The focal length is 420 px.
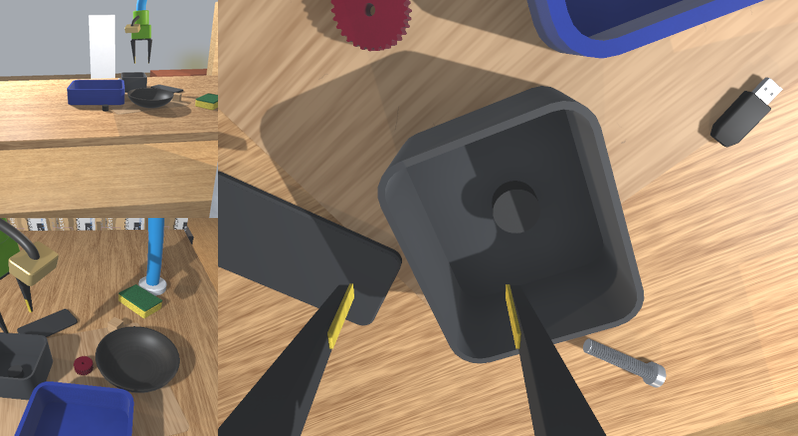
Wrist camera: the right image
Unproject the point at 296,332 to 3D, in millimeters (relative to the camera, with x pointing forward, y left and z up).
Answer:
(333, 179, -97)

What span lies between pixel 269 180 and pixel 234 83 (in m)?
0.068

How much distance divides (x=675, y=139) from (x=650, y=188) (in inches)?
1.42

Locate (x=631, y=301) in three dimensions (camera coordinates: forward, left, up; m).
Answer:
(0.261, -0.073, -0.050)

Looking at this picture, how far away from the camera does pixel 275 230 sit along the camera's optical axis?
28.6 centimetres

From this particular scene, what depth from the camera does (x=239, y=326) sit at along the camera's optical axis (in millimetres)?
326

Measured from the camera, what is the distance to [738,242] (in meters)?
0.328

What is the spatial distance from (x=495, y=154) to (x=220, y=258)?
0.220m

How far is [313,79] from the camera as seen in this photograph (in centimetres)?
25.6

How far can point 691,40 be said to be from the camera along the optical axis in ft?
0.881

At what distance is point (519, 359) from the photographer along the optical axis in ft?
1.177

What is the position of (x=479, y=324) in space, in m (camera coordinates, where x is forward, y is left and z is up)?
(0.295, 0.021, -0.076)

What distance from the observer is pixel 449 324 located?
0.850 ft

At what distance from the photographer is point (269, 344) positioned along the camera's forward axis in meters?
0.336

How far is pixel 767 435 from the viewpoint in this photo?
1508mm
